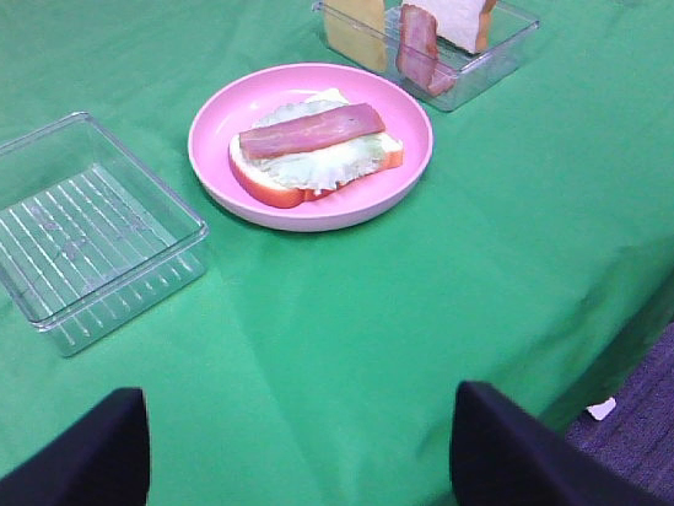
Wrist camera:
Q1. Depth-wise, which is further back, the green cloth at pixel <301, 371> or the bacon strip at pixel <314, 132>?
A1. the bacon strip

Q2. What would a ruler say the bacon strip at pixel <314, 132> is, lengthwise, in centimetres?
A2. Somewhere around 12.5 centimetres.

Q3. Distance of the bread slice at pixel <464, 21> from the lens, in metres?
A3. That's 0.633 metres.

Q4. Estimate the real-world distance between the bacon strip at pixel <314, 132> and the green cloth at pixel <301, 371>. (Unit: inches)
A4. Roughly 8.7 inches in a straight line.

